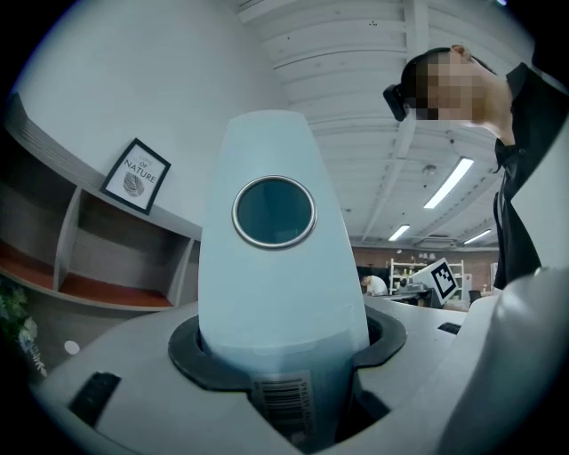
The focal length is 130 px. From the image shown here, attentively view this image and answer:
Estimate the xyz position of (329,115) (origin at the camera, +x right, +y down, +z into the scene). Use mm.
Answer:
(496, -1288, 1260)

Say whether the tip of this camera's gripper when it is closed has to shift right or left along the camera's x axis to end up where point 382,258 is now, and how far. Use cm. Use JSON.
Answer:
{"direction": "right", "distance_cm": 333.0}

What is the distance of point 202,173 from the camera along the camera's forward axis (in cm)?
48.4

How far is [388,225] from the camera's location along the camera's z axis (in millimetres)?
3427

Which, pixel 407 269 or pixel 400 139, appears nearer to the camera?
pixel 400 139

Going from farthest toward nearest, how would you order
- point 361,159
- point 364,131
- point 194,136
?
point 361,159 > point 364,131 > point 194,136

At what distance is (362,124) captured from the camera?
124.3 centimetres

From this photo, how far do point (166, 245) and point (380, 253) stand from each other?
5.311m

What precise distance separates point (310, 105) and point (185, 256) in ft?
5.784

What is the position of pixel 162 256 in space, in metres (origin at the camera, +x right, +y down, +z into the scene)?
(-0.419, 0.100, 0.353)

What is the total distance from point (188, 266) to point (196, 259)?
0.043m

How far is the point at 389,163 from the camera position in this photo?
160.0 cm

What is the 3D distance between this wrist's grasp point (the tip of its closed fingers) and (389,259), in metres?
5.345

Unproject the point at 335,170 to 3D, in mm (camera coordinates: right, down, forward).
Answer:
(821, -950, 2080)

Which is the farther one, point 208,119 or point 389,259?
point 389,259

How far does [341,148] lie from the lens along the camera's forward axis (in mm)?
1661

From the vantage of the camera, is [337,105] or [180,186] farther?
[337,105]

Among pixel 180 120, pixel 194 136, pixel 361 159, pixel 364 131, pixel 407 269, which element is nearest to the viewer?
pixel 180 120

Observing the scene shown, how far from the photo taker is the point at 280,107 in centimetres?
105.0

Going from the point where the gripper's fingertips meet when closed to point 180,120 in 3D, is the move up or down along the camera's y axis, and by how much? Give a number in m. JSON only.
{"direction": "up", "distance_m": 0.455}

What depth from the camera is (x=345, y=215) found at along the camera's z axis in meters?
3.483

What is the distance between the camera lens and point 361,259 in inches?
167.44

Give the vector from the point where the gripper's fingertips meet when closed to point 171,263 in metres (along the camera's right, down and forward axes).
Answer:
(-0.385, 0.067, 0.242)

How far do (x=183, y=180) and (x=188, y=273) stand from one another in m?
0.354

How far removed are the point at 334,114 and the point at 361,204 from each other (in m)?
2.160

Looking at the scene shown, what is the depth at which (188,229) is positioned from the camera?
1.295 ft

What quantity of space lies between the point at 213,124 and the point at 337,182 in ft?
7.550
